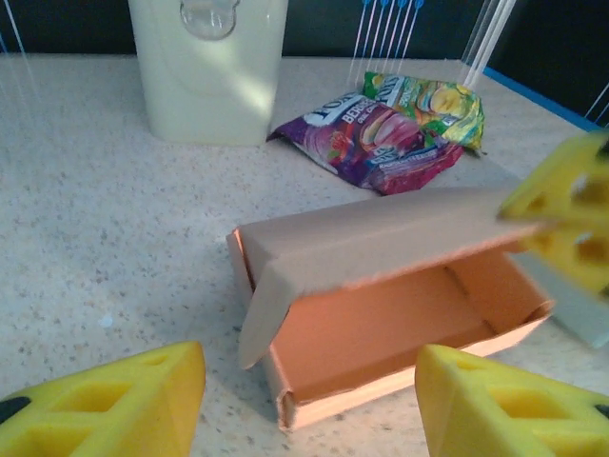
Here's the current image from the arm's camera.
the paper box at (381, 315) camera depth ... 24 cm
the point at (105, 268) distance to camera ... 24 cm
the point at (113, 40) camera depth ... 51 cm
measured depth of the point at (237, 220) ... 29 cm
